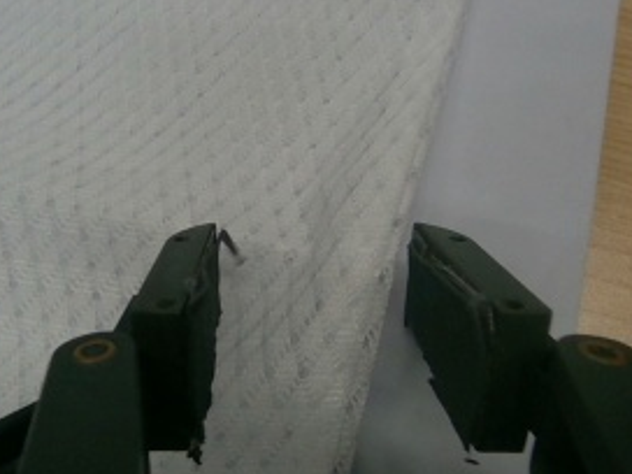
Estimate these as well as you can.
Input: Along the viewing direction, how far away is the spot at <15, 273>?
Output: 12.5 centimetres.
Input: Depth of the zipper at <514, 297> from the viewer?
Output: I can't tell, because I don't see any zipper.
